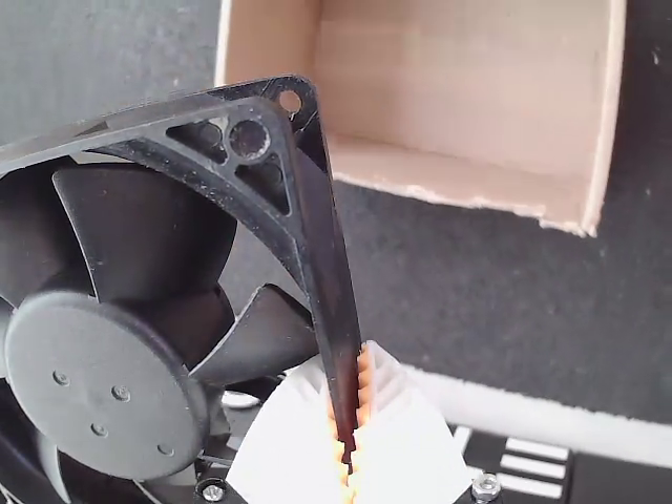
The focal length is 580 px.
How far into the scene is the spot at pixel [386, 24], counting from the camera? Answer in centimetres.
30.1cm.

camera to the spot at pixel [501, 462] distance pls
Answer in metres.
0.342m.

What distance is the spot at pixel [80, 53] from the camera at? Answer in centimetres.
39.6cm.

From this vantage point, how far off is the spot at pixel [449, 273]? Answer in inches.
13.1in.

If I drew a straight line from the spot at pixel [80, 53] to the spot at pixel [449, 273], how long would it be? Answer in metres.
0.335m.

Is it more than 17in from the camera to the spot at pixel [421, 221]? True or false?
False.

